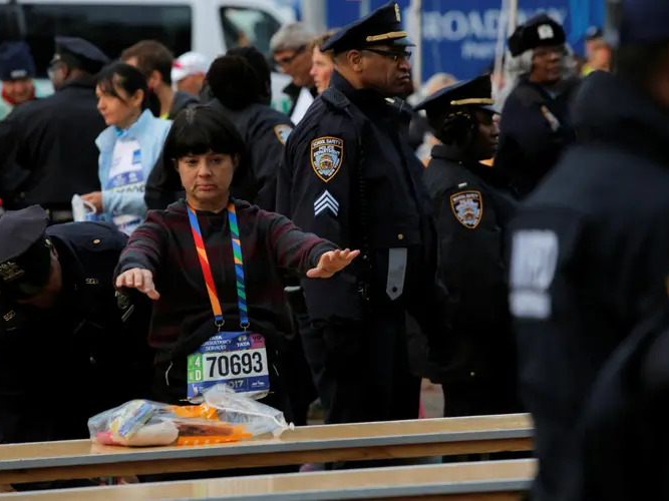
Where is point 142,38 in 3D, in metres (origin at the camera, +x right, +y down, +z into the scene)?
(-2.39, -2.65, 34.44)

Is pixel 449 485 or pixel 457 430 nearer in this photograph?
pixel 449 485

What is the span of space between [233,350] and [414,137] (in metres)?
15.9

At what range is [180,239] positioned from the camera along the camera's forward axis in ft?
29.3

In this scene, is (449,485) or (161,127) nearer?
(449,485)

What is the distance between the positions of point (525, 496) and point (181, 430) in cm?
398

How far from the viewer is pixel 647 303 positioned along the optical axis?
148 inches

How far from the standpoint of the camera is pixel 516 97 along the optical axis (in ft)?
49.3

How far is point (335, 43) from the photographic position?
35.1ft

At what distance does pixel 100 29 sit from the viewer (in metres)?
34.1

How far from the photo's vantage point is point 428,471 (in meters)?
7.65

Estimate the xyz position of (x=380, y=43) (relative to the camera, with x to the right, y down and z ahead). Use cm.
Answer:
(18, -81, 1076)

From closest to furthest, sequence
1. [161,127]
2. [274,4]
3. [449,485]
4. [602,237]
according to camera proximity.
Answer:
[602,237]
[449,485]
[161,127]
[274,4]

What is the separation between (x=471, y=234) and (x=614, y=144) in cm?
751

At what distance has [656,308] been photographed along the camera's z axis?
12.3ft

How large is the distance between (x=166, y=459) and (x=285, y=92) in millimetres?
9516

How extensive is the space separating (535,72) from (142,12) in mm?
19577

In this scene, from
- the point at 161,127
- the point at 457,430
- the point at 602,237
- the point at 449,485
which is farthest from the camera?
the point at 161,127

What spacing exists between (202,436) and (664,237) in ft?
15.7

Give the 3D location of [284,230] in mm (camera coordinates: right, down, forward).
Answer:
(-162, -63, 8883)

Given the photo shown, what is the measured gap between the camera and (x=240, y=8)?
34.3 metres

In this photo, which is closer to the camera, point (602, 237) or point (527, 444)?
point (602, 237)

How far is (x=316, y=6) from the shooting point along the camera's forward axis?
125 ft
